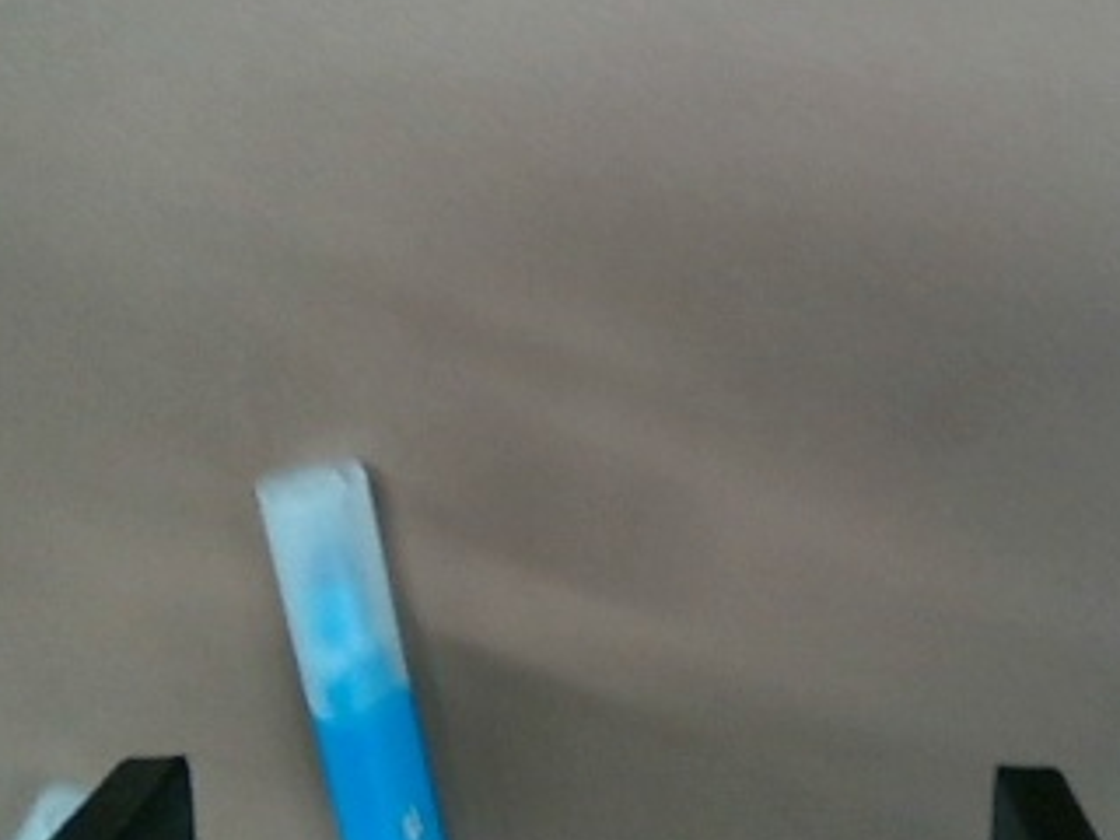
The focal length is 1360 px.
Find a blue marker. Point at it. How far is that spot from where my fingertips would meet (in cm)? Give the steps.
Where the fingertips would meet: pixel (609, 799), depth ≈ 16.4 cm
Blue marker: pixel (320, 512), depth ≈ 19.4 cm
Forward = object depth − fingertip depth = 19.4 − 16.4 = 3.0 cm
Right of the fingertips ≈ -4.3 cm
Down from the fingertips ≈ -3.0 cm
Distance = √(forward² + right² + down²) = √(3.0² + (-4.3)² + (-3.0)²) = 6.0 cm
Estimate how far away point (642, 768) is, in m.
0.210
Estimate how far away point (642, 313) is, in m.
0.190
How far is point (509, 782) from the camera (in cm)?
21.1
